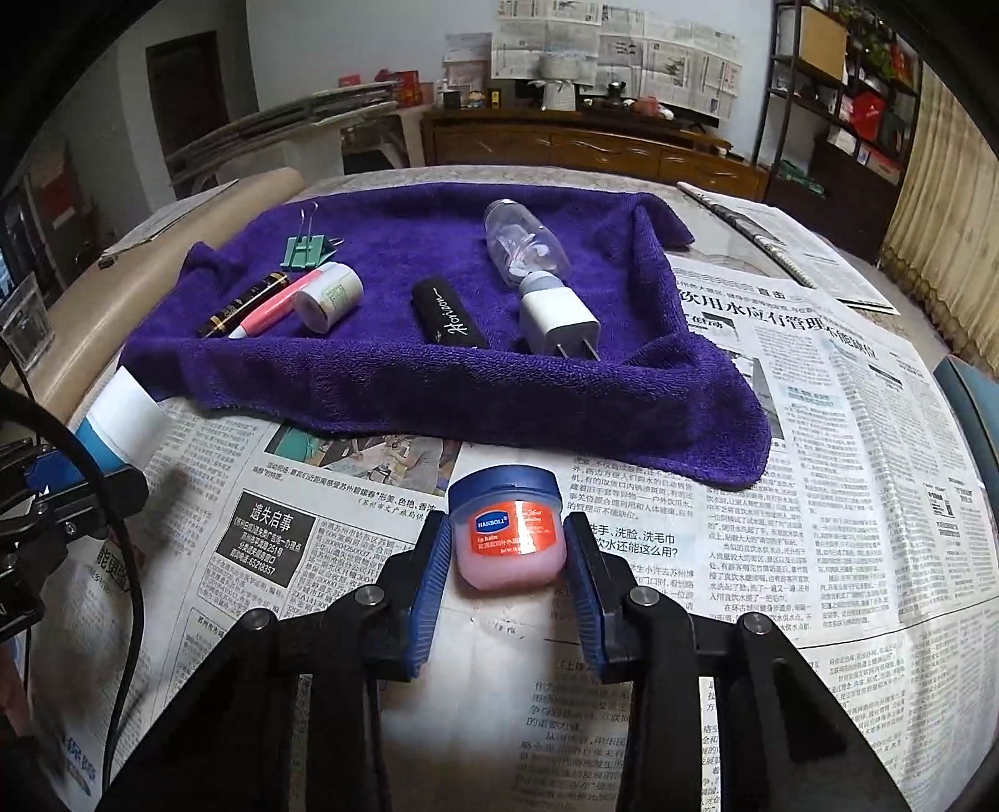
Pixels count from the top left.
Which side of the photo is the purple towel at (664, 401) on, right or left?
right
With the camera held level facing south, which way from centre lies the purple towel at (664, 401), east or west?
west
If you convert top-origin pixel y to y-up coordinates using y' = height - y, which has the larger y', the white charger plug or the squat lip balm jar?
the white charger plug
